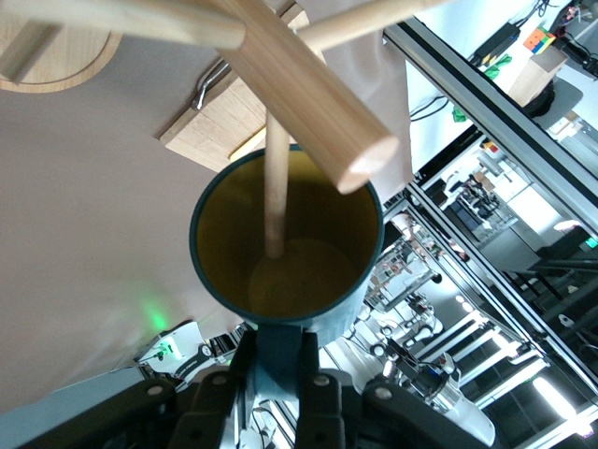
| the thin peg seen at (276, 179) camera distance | 15.0 centimeters |
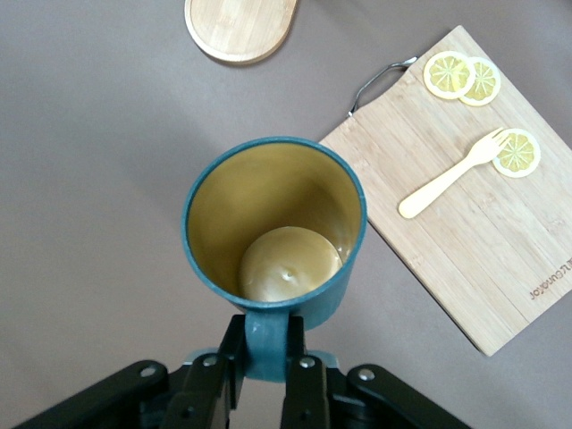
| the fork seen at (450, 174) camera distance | 41.5 centimeters |
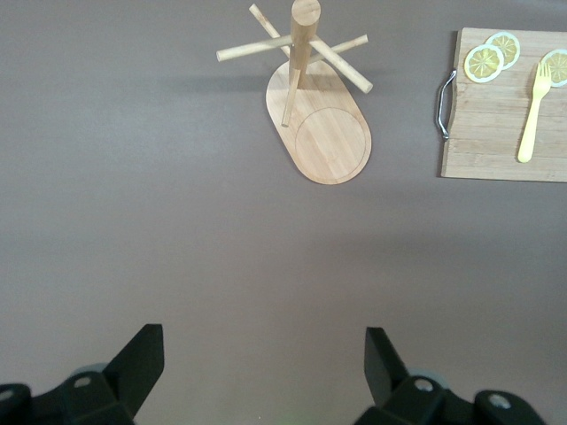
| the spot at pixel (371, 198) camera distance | 61.0 centimeters |
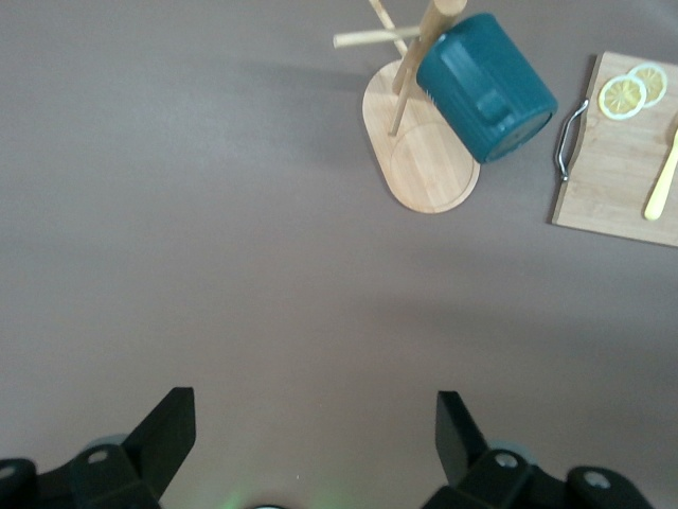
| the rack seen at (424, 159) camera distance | 59.0 centimeters |
